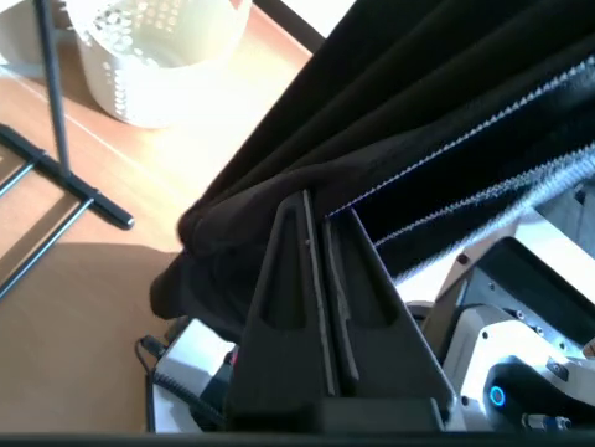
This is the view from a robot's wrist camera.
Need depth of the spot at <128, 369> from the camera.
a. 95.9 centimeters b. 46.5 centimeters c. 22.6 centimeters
a
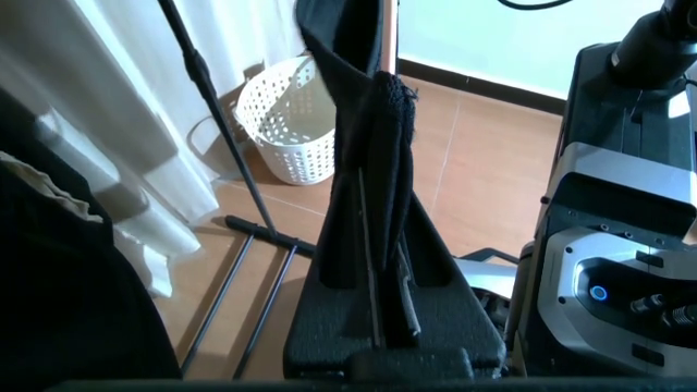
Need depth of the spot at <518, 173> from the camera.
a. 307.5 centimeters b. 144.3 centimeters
b
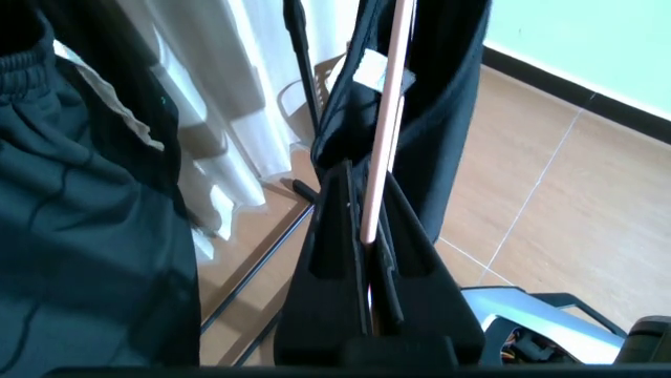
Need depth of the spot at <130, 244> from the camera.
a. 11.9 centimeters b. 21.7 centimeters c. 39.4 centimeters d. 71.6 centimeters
c
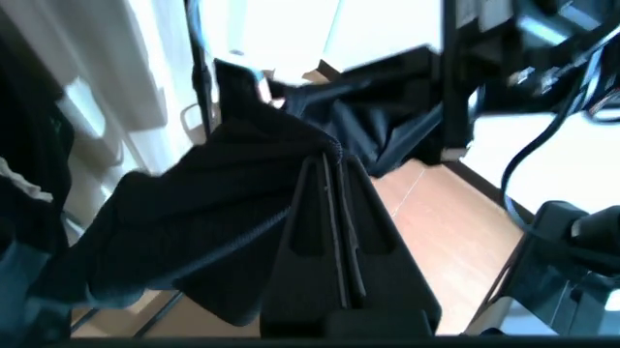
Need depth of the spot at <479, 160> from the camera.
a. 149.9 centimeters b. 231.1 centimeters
a
